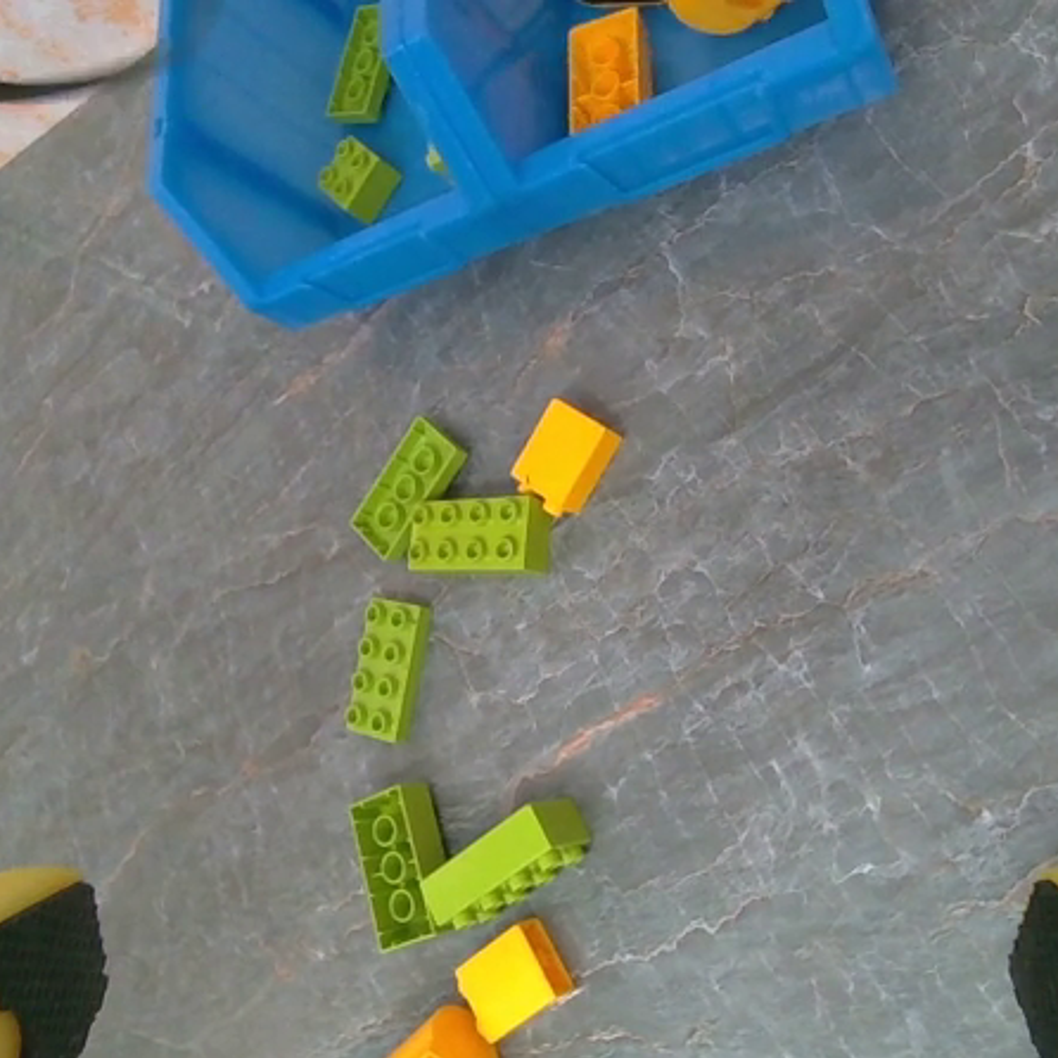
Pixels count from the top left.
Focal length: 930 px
<question>Which of the olive-green lego @ [461, 534] or the lime-green brick @ [357, 179] survives longer if the picture is cropped downward from its top?</question>
<answer>the olive-green lego</answer>
<question>With only leftward moves allowed in the camera's view, which of the lime-green brick @ [357, 179] or the green brick @ [546, 836] should be moved to close the gap between them?</question>
<answer>the green brick</answer>
<question>To find the green brick @ [546, 836] in the image after spotting the lime-green brick @ [357, 179], should I look left or right?</question>
<answer>right</answer>
